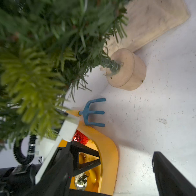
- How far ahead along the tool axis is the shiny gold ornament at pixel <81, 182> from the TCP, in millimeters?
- The shiny gold ornament at pixel <81, 182>: 109 millimeters.
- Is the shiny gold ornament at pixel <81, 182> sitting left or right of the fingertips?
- Looks like left.
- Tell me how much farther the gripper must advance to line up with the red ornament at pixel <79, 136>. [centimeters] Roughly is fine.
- About 18 centimeters along the axis.
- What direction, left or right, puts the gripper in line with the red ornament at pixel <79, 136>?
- That's left.
